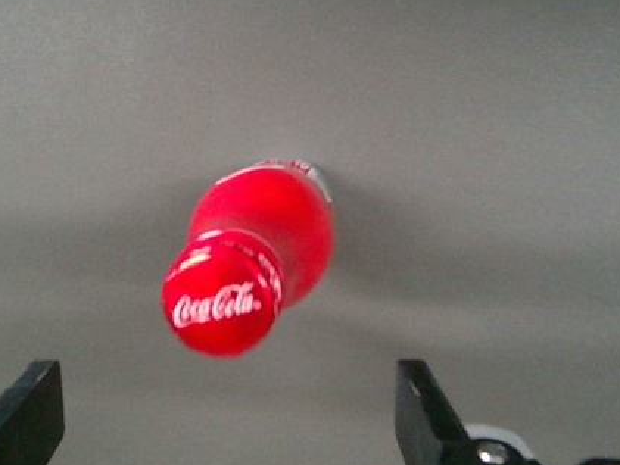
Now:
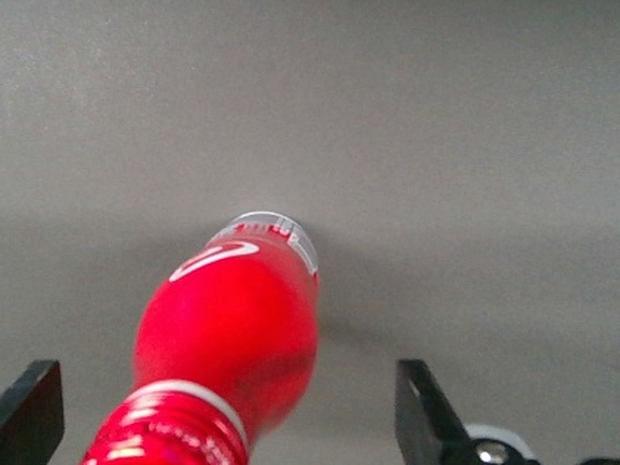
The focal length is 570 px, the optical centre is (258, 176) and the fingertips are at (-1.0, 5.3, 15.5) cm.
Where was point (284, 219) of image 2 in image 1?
[302, 161]
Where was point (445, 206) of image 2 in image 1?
[448, 154]
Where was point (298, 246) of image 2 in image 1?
[316, 179]
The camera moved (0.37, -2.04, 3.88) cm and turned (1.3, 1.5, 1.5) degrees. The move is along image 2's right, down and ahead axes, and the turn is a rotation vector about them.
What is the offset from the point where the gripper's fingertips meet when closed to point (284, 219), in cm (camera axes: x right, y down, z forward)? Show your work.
Same point in image 1: (302, 161)
Lens distortion: small
Corrected for the turn = (302, 161) rotated by (-1.3, -1.5, -1.5) degrees = (287, 173)
Disparity in y = 173 - 219 = -46 px
Pixels from centre = 173 - 176 = -3 px
Depth = (focal length × move down - pixels from centre × move ahead) / disparity = (570 × (-2.04) - (-3) × 3.88) / (-46) = (-1162.8 - (-11.64)) / (-46) = -1151.16 / (-46) = 25.0 cm
Right of the camera = (x - centre x) × depth / focal length = (284 - 258) × 25.0 / 570 = 1.1 cm
Down from the camera = (y - centre y) × depth / focal length = (219 - 176) × 25.0 / 570 = 1.9 cm
Offset = (right, down, depth) - fingertips = (1.1, 1.9, 25.0) - (-1.0, 5.3, 15.5) = (2.1, -3.4, 9.5) cm
Between the fingers? no
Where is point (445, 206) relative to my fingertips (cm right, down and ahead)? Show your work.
Same point in image 1: (448, 154)
Lens distortion: small
Corrected for the turn = (448, 154) rotated by (-1.3, -1.5, -1.5) degrees = (431, 162)
Disparity in y = 162 - 206 = -44 px
Pixels from centre = 162 - 176 = -14 px
Depth = (focal length × move down - pixels from centre × move ahead) / disparity = (570 × (-2.04) - (-14) × 3.88) / (-44) = (-1162.8 - (-54.32)) / (-44) = -1108.48 / (-44) = 25.2 cm
Right of the camera = (x - centre x) × depth / focal length = (445 - 258) × 25.2 / 570 = 8.3 cm
Down from the camera = (y - centre y) × depth / focal length = (206 - 176) × 25.2 / 570 = 1.3 cm
Offset = (right, down, depth) - fingertips = (8.3, 1.3, 25.2) - (-1.0, 5.3, 15.5) = (9.3, -4.0, 9.7) cm
Between the fingers? no
